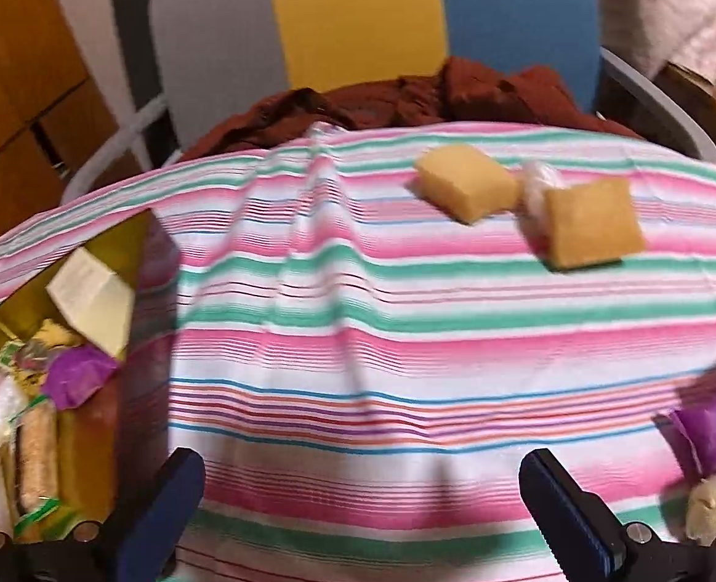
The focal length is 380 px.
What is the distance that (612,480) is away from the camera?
14.6 cm

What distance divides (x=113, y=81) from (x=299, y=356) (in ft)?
5.045

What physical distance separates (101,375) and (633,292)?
0.393 meters

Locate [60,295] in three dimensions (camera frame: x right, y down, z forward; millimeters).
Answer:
(-245, -6, 242)

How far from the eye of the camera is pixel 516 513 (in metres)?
0.148

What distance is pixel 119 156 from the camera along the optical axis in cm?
74.4

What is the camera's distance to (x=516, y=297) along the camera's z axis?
233 mm

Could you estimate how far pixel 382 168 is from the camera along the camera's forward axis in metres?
0.345

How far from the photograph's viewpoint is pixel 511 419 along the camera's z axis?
0.594 feet

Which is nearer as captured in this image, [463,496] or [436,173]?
[463,496]

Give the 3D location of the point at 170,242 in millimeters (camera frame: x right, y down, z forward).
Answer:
(-160, -45, 297)

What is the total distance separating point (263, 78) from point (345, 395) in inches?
34.90

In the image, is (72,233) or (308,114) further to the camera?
(308,114)

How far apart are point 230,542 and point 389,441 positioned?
0.325ft

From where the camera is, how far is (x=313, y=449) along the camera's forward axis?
18.4 centimetres

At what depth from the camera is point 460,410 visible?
0.190 m

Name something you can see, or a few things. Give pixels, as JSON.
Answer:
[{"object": "small clear wrapper", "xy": [539, 185]}]

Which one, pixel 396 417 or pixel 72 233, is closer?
pixel 396 417
